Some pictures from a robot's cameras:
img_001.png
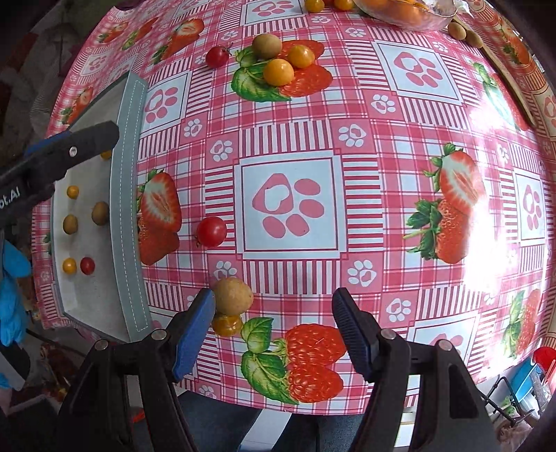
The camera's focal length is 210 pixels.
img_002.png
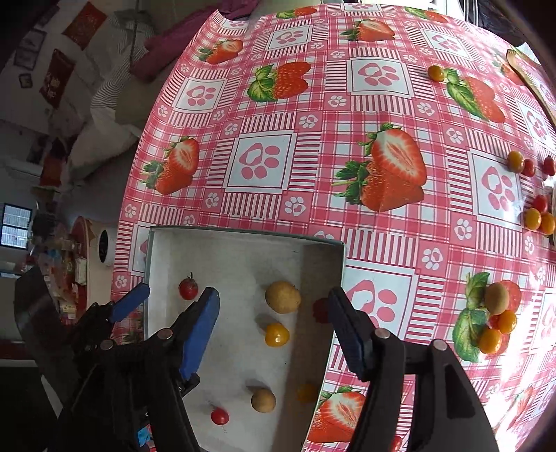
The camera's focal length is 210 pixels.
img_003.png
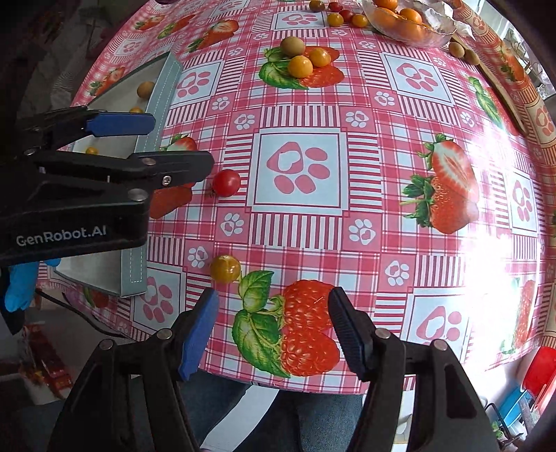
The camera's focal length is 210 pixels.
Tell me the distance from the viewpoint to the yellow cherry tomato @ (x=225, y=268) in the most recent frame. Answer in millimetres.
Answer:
143
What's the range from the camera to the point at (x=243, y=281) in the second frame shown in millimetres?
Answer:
198
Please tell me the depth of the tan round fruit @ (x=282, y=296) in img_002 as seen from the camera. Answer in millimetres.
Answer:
158
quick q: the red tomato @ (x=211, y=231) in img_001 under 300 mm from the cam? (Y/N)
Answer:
Y.
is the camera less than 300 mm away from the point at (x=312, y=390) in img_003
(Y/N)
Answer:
Y.
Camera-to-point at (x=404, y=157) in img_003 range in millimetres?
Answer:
138
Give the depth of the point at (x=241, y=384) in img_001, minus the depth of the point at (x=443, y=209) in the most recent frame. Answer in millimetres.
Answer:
27
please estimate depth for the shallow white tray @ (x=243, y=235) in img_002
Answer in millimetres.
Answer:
182
